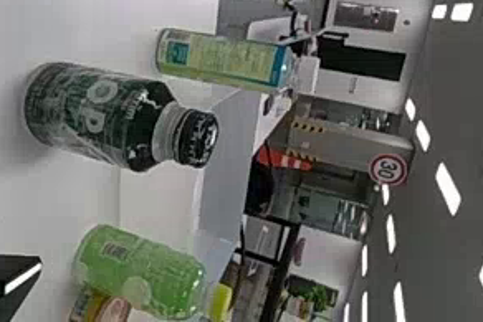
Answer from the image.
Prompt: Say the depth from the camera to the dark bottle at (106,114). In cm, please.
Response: 22.4cm.

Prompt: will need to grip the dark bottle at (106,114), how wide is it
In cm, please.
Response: 5.7cm.

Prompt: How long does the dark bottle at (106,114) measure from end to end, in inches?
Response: 5.3in.

